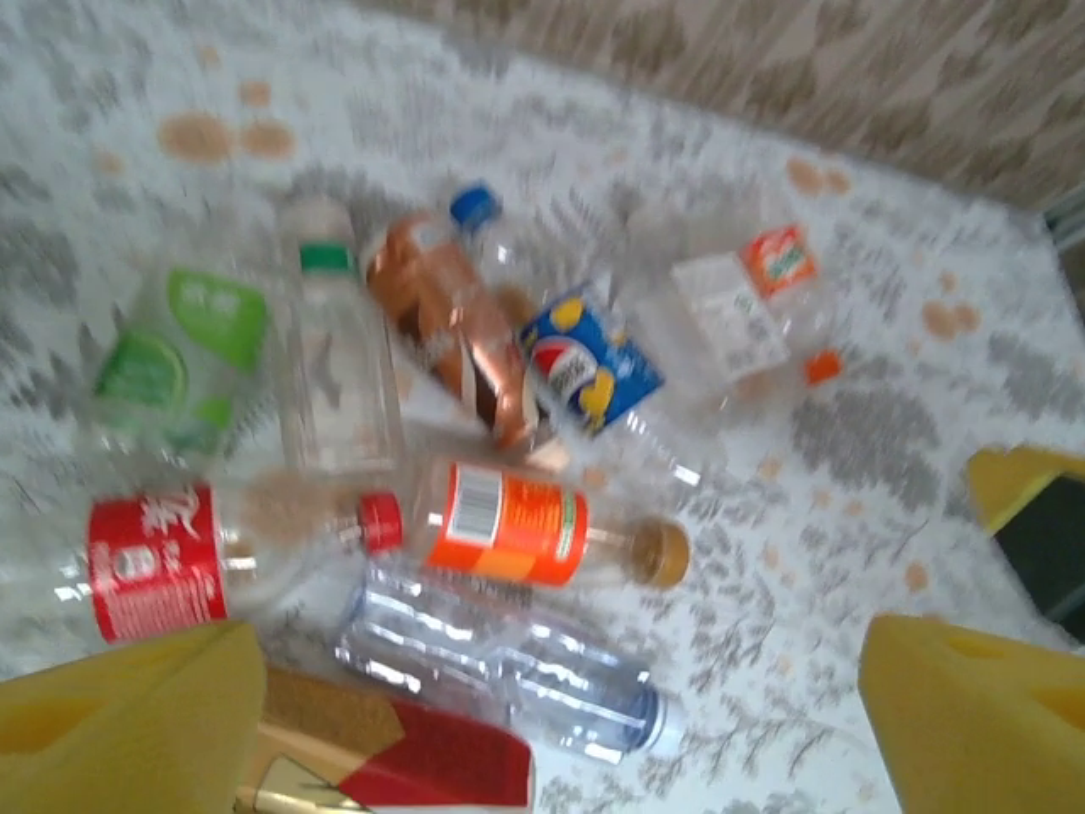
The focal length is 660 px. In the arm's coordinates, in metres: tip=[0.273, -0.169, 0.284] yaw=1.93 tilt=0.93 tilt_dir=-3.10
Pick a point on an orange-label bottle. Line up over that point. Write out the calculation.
Orange-label bottle: at (511, 526)
Spot straight below the gripper: (360, 686)
Offset right in the picture ≈ 0.062 m
Offset up in the picture ≈ 0.072 m
Picture right, in the arm's axes = (cos(yaw), sin(yaw)) = (cos(1.93), sin(1.93)) = (-0.352, 0.936)
Picture up, in the arm's axes = (-sin(yaw), cos(yaw)) = (-0.936, -0.352)
Move = offset right × picture right + offset up × picture up = 0.062 × (-0.352, 0.936) + 0.072 × (-0.936, -0.352) = (-0.089, 0.033) m
Target = tip + move = (0.273, -0.169) + (-0.089, 0.033) = (0.184, -0.136) m
Distance to move = √((-0.089)² + 0.033²) = 0.095 m
Lined up to begin with (within 0.02 m)? 0.095 ≥ 0.02, so no
